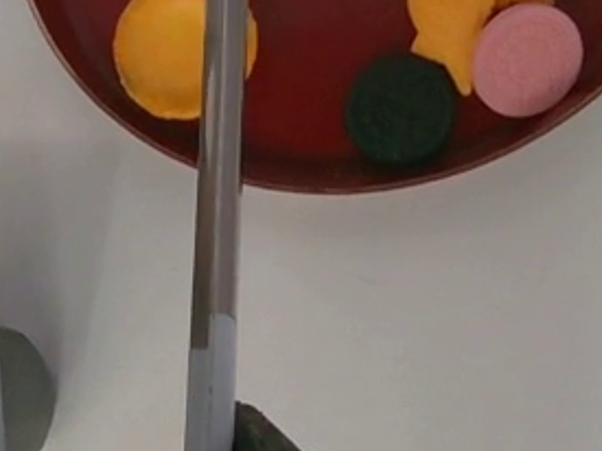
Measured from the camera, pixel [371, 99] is 0.422 meters away.
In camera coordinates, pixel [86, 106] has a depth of 0.447 meters.
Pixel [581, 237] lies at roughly 0.423 meters from the camera.
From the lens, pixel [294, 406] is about 0.421 meters away.
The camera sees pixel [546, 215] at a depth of 0.425 meters.
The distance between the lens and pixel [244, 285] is 0.430 meters.
